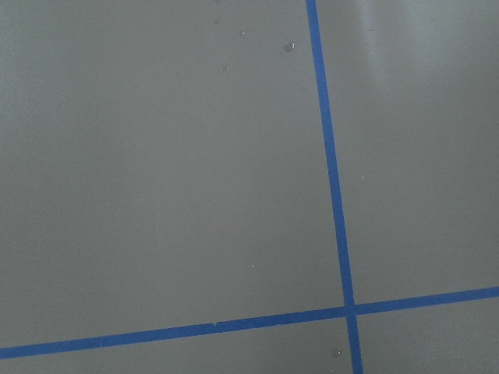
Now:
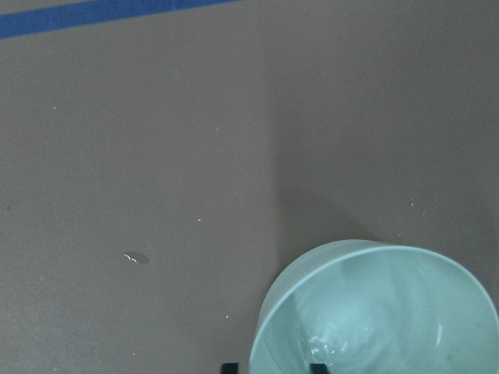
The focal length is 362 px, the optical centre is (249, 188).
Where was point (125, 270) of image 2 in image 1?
out of view
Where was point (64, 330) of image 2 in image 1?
out of view
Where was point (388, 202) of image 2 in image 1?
out of view
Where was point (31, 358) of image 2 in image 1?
out of view
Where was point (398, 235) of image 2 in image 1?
out of view
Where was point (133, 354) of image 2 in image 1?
out of view
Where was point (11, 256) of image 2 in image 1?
out of view
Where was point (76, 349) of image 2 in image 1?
out of view
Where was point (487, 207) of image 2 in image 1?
out of view
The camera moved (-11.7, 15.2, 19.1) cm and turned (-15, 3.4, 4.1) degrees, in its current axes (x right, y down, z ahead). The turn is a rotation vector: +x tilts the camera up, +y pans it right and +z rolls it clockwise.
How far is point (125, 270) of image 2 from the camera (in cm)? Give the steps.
In image 1: out of view, so can't triangulate
Depth by eye ≈ 19.5 cm
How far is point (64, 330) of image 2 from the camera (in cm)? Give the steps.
In image 1: out of view, so can't triangulate
Depth by eye ≈ 19.8 cm
